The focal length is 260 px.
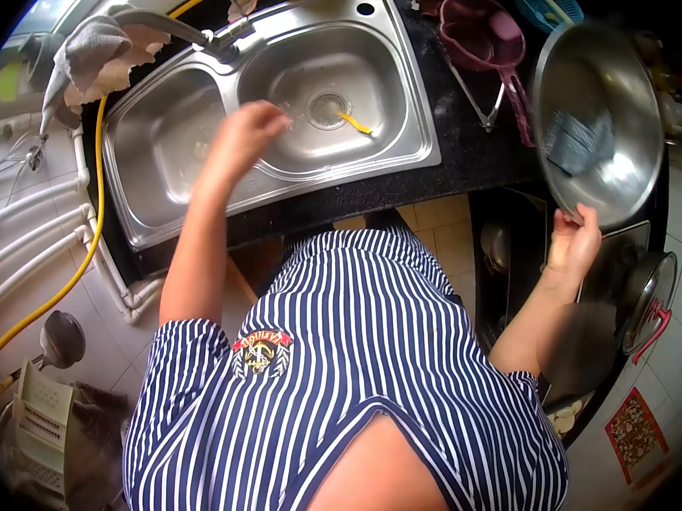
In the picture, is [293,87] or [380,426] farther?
[293,87]

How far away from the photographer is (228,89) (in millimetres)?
382

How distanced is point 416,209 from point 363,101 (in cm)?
79.3

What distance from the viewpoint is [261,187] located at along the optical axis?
458mm

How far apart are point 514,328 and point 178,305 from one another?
1.544 feet

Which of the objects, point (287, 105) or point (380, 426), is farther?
point (287, 105)

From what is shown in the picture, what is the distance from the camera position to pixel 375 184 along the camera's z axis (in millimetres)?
448

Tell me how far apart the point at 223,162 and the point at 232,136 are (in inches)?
1.37

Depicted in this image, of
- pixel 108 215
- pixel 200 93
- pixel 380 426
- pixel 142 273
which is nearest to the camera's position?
pixel 380 426

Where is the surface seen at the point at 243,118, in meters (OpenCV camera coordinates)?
(-0.116, -0.165, 0.267)

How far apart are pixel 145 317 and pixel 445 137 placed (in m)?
0.781

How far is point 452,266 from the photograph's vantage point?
1324 millimetres

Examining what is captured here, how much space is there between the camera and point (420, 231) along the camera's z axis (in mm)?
1256

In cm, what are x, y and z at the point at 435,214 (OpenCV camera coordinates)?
(47.0, -20.7, 122.8)

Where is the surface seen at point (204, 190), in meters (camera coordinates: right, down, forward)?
(-0.158, -0.077, 0.269)

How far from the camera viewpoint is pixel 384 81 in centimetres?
47.4

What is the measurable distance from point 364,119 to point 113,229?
0.665 meters

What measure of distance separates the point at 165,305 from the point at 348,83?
0.567m

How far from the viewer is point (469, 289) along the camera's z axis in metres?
1.344

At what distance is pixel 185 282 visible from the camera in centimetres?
27.9

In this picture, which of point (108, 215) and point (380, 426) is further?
point (108, 215)

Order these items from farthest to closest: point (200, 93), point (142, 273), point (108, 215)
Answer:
point (142, 273)
point (200, 93)
point (108, 215)

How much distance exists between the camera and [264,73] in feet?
1.411
